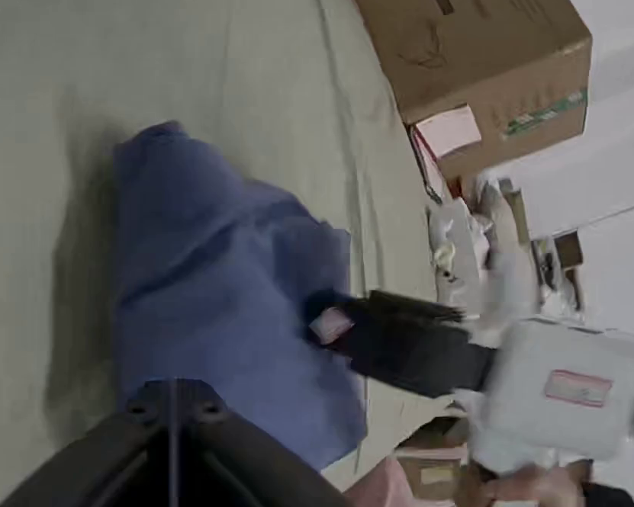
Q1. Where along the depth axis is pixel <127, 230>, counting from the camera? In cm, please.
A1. 18.0

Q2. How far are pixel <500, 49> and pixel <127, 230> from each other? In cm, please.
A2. 95.9

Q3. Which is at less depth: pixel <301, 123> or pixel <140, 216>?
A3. pixel <140, 216>

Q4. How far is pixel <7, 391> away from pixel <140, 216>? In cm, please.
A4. 9.5

